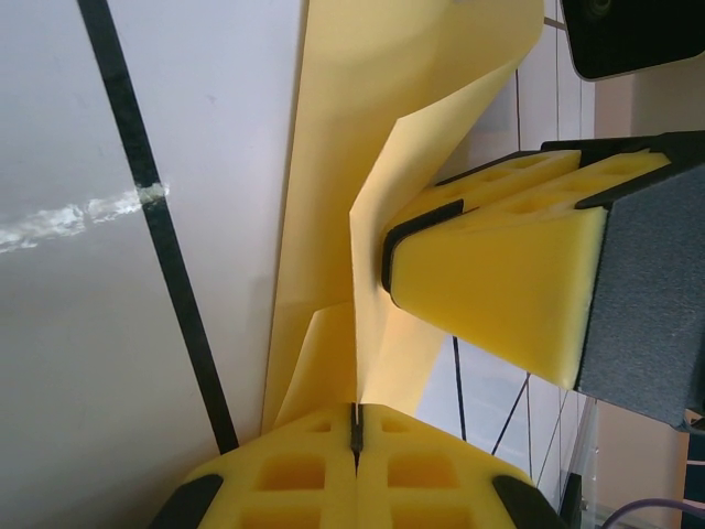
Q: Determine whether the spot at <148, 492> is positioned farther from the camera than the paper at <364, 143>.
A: No.
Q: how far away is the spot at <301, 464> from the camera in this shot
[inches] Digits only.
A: 2.8
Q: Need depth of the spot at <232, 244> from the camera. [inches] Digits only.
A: 3.0
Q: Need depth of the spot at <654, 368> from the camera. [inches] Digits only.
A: 3.4
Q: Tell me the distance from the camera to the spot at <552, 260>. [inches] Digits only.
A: 3.1
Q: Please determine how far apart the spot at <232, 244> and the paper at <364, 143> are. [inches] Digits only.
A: 1.7
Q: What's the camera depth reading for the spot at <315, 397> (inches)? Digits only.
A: 3.7
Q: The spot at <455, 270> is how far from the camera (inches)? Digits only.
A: 3.4
